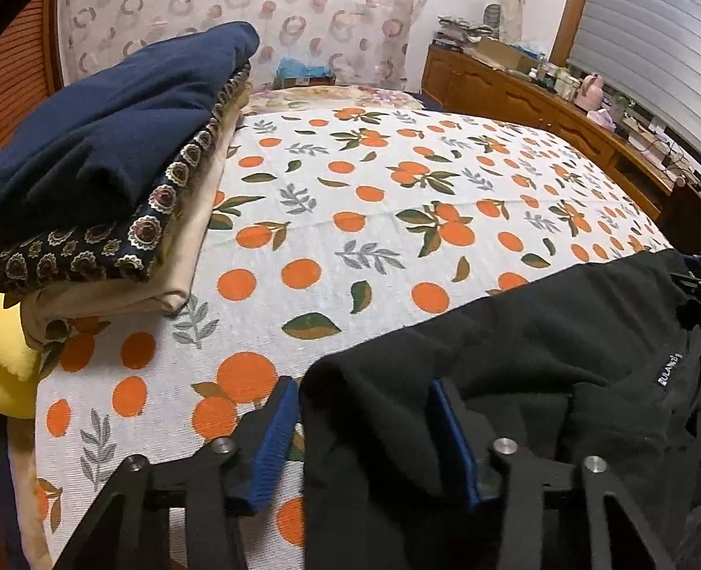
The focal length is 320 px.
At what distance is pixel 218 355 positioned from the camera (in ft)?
0.411

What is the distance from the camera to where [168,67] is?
13.9cm

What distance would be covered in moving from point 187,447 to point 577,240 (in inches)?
11.68

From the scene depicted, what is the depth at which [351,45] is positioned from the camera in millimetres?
1544

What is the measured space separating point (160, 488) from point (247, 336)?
0.266 ft

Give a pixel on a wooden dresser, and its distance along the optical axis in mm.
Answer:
[525,96], 1186 mm

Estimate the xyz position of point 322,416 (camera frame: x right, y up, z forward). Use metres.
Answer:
(-0.011, -0.048, 0.110)

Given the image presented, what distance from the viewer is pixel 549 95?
113.5cm

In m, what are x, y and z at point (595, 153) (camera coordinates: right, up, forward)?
(1.009, 0.579, 0.952)

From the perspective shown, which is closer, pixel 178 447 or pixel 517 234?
pixel 178 447

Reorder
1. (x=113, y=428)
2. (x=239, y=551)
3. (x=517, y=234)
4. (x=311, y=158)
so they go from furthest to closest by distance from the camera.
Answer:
(x=311, y=158) > (x=517, y=234) > (x=113, y=428) > (x=239, y=551)

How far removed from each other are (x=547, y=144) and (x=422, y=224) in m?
0.344

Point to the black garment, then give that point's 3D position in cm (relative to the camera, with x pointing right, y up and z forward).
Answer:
[551, 332], at (10.3, -2.3, 13.8)

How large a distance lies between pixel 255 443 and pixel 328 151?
0.230 m

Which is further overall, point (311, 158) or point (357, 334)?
point (311, 158)

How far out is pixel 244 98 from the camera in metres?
0.246

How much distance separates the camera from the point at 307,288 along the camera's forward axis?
15.2 cm

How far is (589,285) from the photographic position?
16.9 cm

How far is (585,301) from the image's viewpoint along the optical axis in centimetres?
15.8
